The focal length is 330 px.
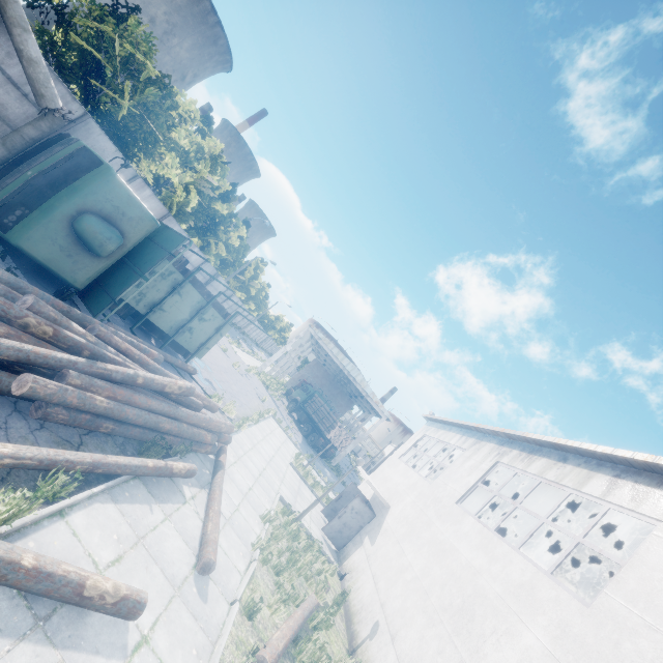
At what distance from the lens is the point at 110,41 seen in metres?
11.9

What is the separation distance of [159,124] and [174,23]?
9894 centimetres

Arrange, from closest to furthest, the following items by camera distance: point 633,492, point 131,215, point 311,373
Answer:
point 633,492, point 131,215, point 311,373

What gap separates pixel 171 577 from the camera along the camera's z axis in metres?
5.39

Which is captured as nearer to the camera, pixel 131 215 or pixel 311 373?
pixel 131 215

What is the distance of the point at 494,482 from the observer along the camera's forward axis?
20.0 meters

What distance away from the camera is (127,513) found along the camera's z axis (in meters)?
5.57

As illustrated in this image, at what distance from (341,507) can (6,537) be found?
15.3 m

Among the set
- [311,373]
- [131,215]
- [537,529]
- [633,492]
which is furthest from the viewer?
[311,373]

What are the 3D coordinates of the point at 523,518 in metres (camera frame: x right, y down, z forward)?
(11.49, 11.18, 19.81)

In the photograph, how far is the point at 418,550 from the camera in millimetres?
10422

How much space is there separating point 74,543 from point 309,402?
104 ft

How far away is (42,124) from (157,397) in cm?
734

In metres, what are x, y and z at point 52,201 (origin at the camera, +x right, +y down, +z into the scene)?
(-6.43, -3.00, 7.64)

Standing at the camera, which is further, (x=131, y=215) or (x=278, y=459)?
(x=278, y=459)

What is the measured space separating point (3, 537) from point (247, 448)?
10.6 meters

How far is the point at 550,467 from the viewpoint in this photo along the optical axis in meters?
9.27

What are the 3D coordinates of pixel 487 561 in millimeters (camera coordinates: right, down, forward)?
(3796, 5611, 8070)

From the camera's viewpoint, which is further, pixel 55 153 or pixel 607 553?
pixel 55 153

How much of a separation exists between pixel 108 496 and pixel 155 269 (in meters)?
8.35

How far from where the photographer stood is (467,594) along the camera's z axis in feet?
25.2

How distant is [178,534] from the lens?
20.7 feet

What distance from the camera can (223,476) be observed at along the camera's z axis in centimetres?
904
